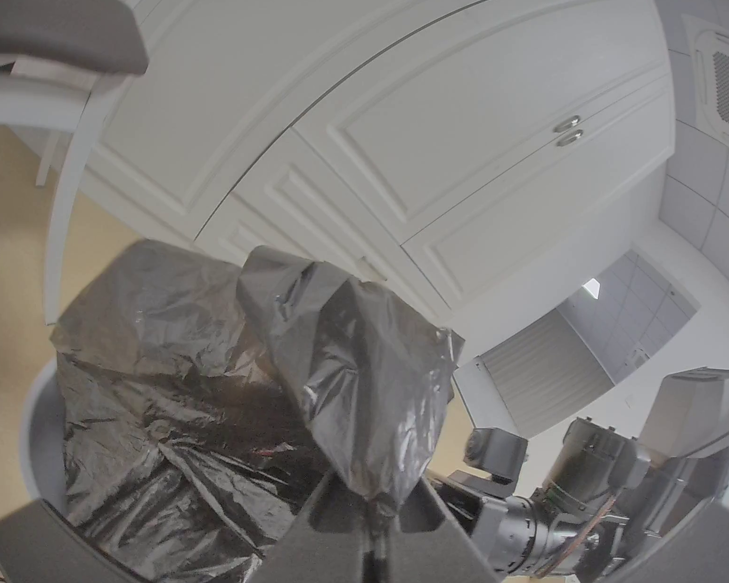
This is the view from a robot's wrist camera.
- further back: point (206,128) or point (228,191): point (228,191)
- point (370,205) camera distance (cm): 57.5
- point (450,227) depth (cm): 65.7
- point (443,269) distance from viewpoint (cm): 75.4
